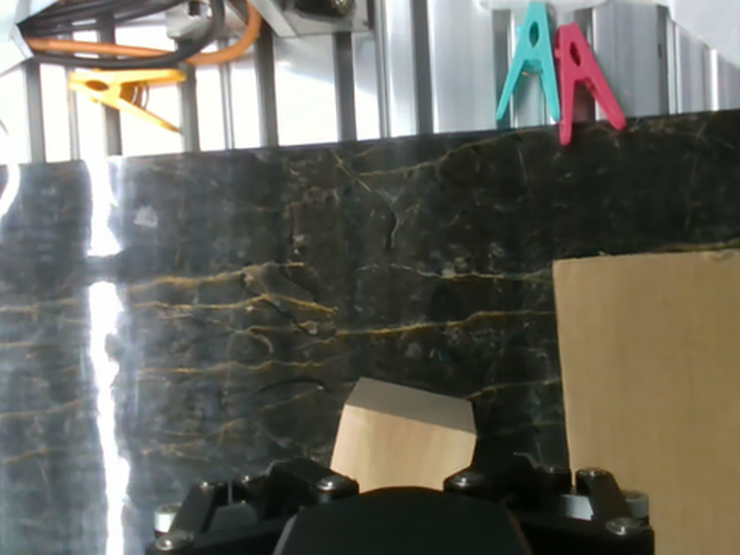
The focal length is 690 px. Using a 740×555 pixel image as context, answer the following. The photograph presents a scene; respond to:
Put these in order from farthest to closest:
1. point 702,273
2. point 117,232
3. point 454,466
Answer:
point 117,232 > point 702,273 > point 454,466

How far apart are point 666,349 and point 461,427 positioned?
0.378ft

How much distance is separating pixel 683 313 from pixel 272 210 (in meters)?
0.211

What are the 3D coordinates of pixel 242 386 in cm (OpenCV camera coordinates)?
(-6.5, 5.6, 36.5)

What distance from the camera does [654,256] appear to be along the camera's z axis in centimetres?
33.5

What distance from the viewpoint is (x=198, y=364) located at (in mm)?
367

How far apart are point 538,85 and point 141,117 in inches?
7.94

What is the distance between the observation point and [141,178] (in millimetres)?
365

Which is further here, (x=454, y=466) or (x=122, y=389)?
(x=122, y=389)

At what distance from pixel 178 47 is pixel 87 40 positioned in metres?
0.047

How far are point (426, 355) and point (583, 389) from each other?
8.0cm

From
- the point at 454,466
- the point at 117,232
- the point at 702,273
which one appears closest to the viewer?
the point at 454,466

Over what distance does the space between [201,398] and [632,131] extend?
257 mm

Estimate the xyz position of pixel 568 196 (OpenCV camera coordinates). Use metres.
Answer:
(0.099, -0.040, 0.342)

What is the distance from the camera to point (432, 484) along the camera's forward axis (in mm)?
298

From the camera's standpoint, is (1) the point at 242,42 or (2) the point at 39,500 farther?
(2) the point at 39,500

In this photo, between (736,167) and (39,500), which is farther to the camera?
(39,500)

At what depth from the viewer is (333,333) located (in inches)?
14.12

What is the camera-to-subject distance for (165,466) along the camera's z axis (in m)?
0.371

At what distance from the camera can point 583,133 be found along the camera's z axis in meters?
0.340

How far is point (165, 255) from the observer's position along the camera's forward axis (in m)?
0.366

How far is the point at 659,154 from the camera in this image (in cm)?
33.7

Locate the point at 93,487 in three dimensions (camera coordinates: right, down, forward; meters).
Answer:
(-0.144, 0.110, 0.376)
